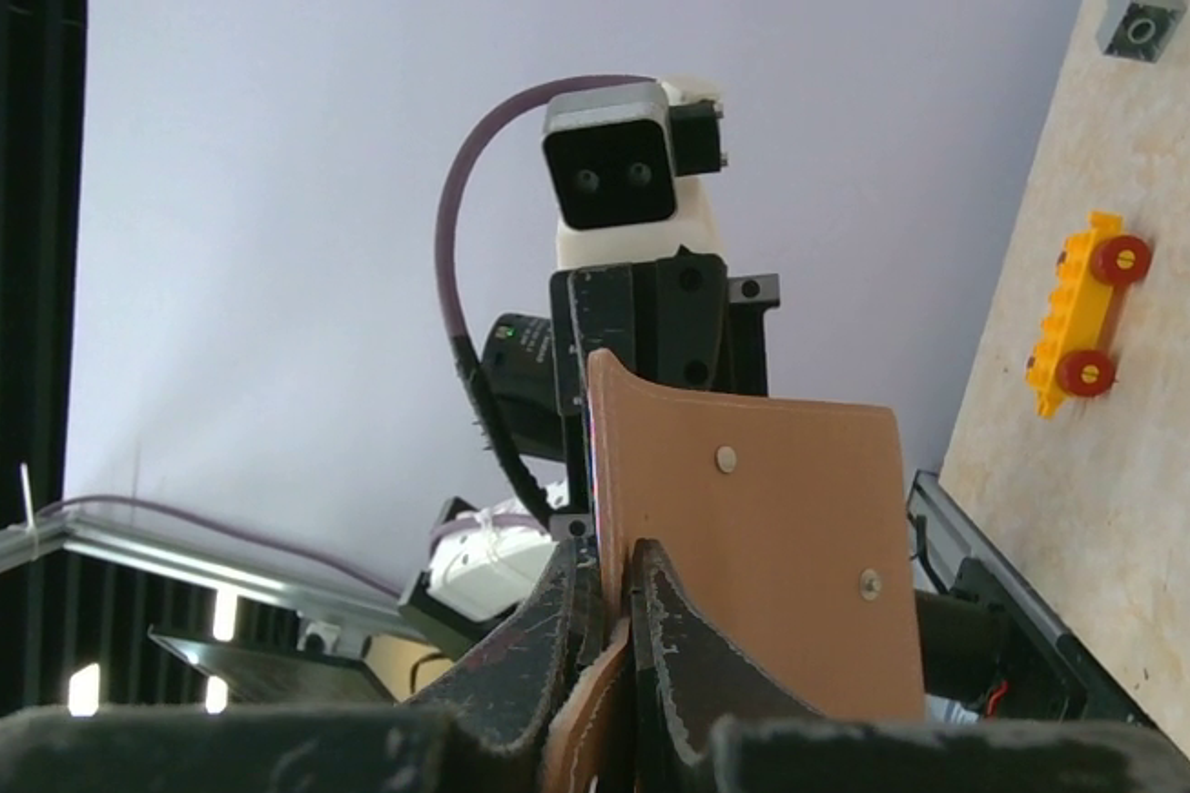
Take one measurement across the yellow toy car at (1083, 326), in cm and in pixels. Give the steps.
True size ~ 11.3 cm
Opposite edges: (1058, 407), (1119, 216)
Size in the image = sqrt((1119 - 1058)**2 + (407 - 216)**2) = 201 px
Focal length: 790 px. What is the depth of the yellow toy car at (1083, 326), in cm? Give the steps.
Depth = focal length * true size / size in the image = 790 * 11.3 / 201 = 44.4 cm
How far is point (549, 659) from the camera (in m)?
0.087
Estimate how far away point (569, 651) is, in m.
0.091
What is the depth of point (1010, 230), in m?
0.711
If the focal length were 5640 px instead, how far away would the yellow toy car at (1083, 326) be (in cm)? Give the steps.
Depth = focal length * true size / size in the image = 5640 * 11.3 / 201 = 317.1 cm
